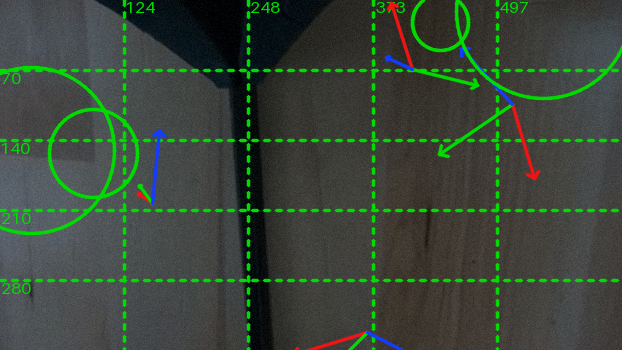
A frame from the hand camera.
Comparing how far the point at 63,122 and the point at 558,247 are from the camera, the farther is the point at 63,122.
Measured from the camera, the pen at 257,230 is ten centimetres away.
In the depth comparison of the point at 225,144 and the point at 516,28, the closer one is the point at 516,28.
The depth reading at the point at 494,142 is eight centimetres.
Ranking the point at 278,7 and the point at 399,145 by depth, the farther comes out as the point at 399,145.
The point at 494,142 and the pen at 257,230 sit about five centimetres from each other.
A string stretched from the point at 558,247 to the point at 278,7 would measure six centimetres.
